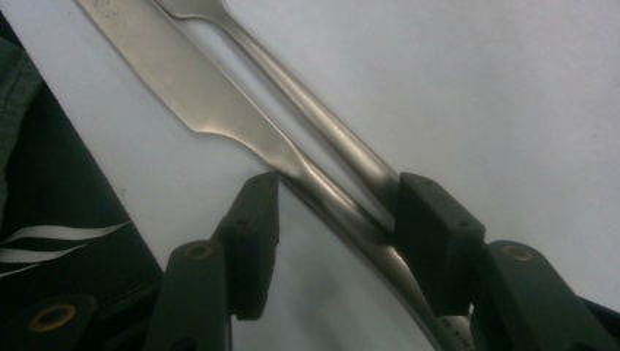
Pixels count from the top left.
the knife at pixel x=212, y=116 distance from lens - 11 centimeters.
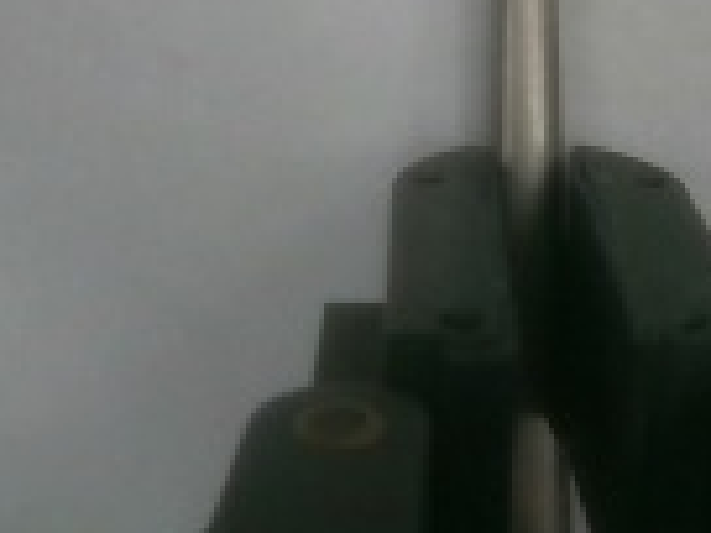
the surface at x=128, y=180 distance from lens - 11 centimeters.
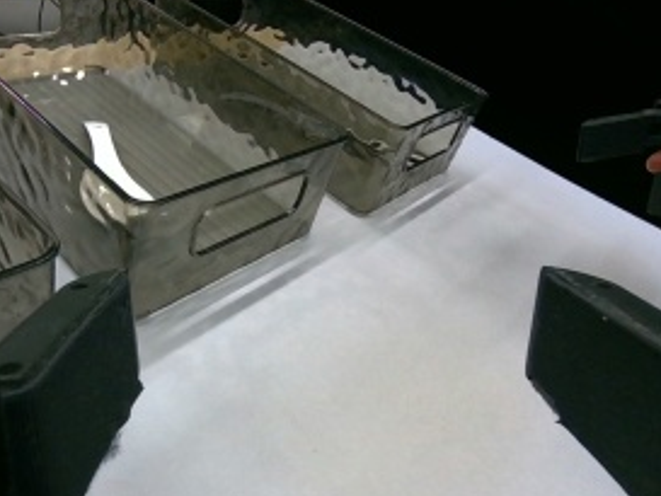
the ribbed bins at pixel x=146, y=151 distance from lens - 37 centimeters.
